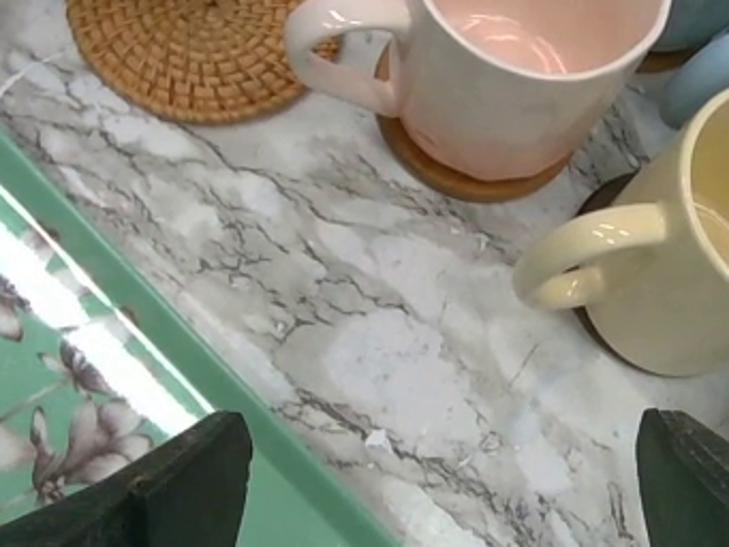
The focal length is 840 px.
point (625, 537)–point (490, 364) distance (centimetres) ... 8.5
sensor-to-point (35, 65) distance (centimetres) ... 34.7
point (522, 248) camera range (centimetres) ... 34.3
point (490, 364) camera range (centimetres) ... 32.8
